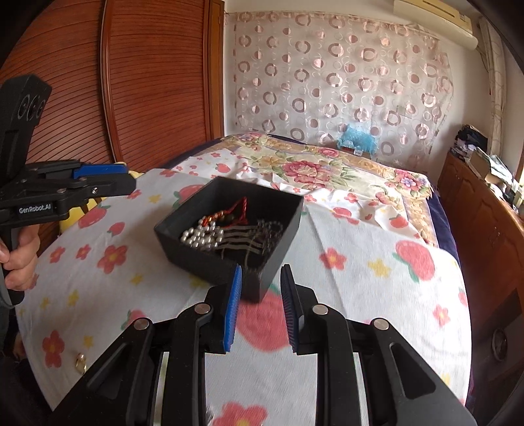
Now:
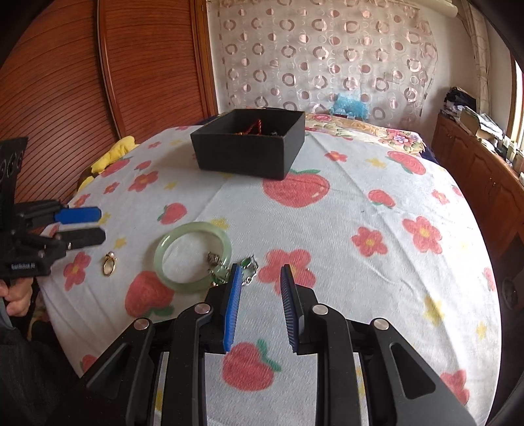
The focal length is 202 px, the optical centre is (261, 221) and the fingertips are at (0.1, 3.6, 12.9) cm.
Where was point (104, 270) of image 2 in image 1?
[77, 368]
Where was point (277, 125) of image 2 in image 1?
[266, 208]
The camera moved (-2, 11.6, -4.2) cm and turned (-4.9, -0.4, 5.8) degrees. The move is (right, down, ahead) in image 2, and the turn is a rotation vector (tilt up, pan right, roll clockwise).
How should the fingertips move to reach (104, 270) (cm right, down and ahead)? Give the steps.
Match in image 1: (77, 368)
Lens distortion: too large to triangulate
Depth ≈ 15.9 cm
Right of the camera ≈ -16.4 cm
Down from the camera ≈ 5.1 cm
Offset = (right, down, depth) - fingertips = (-16.4, 5.1, 15.9) - (0.1, 3.6, 12.9) = (-16.5, 1.5, 3.0) cm
Is that point where the fingertips would close? no
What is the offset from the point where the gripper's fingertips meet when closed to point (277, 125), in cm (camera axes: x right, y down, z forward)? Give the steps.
Match in image 1: (266, 208)
Lens distortion: too large to triangulate
Depth ≈ 30.6 cm
Right of the camera ≈ 2.7 cm
Down from the camera ≈ -15.6 cm
Offset = (right, down, depth) - fingertips = (2.7, -15.6, 30.6) - (0.1, 3.6, 12.9) = (2.6, -19.2, 17.7) cm
Is that point where the fingertips would close? no
